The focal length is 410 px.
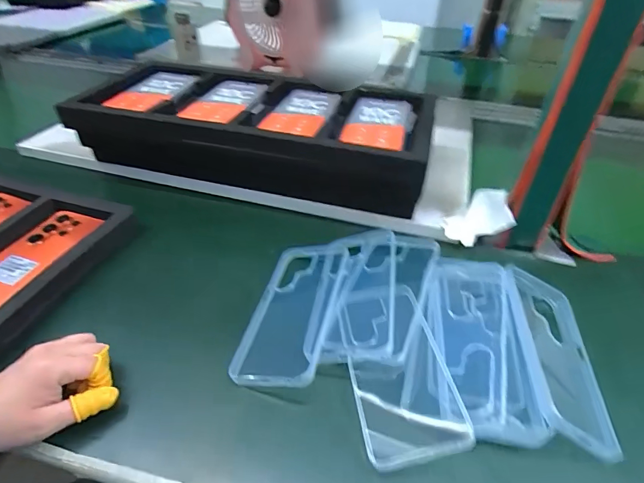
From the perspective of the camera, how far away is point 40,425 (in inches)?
12.07

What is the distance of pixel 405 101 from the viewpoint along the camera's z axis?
1.965ft

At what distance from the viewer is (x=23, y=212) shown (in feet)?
1.70

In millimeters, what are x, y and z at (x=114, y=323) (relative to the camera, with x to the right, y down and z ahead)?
(-227, 90, 443)

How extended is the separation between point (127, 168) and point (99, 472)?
16.72 inches

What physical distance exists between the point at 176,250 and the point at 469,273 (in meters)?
0.35

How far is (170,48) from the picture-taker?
1.13 meters

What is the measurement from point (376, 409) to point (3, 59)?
4.013 feet

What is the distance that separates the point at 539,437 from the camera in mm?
312

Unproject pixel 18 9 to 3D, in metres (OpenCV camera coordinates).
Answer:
(-1.007, -0.768, 1.344)

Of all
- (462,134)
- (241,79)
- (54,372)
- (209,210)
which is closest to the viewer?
(54,372)

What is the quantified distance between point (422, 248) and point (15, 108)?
47.60 inches

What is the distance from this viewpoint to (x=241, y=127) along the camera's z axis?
0.50 meters

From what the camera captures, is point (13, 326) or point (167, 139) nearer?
point (13, 326)

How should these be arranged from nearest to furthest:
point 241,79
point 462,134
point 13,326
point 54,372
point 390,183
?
1. point 54,372
2. point 13,326
3. point 390,183
4. point 241,79
5. point 462,134

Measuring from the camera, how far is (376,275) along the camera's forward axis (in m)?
0.44

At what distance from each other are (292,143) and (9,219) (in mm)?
371

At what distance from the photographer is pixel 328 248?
475 millimetres

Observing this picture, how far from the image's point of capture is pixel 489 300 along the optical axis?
1.427ft

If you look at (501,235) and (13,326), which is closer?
(13,326)

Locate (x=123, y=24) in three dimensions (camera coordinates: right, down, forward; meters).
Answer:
(-0.670, -0.730, 1.365)

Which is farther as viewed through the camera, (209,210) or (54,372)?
(209,210)

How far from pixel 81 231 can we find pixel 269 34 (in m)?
0.66
